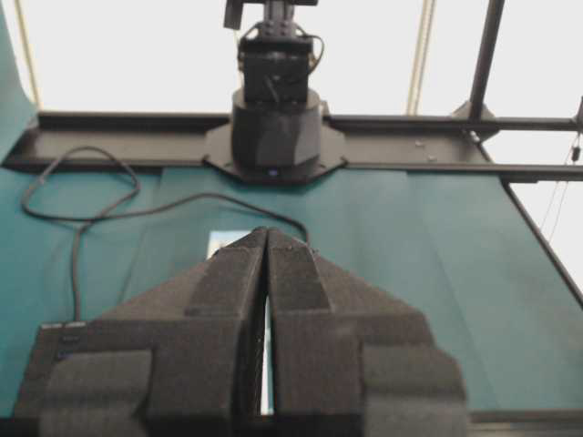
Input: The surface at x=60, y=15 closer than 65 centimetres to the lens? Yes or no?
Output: No
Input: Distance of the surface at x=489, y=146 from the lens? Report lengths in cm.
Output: 91.0
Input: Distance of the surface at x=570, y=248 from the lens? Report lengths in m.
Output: 0.680
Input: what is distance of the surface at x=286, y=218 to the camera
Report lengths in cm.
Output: 70.6
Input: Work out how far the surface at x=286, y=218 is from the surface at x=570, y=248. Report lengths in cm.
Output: 33.7
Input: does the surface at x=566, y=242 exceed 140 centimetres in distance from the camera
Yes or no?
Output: No
